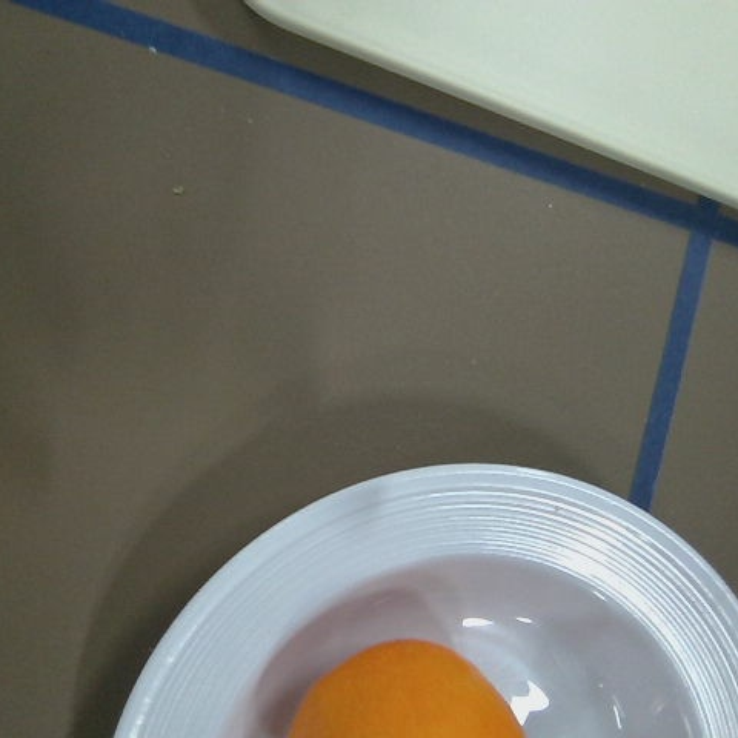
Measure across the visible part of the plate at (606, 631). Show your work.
Physical size ≈ 17.5 cm
Opposite edges: (192, 601), (735, 601)
Size in pixels = 735 − 192 = 543 px
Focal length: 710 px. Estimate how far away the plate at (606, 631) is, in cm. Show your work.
Depth = focal length × physical size ÷ size in pixels = 710 × 17.5 ÷ 543 = 22.9 cm
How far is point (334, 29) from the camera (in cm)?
23.3
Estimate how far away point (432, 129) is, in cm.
25.2
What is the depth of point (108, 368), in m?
0.23
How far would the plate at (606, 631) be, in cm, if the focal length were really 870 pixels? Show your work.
Depth = focal length × physical size ÷ size in pixels = 870 × 17.5 ÷ 543 = 28.0 cm
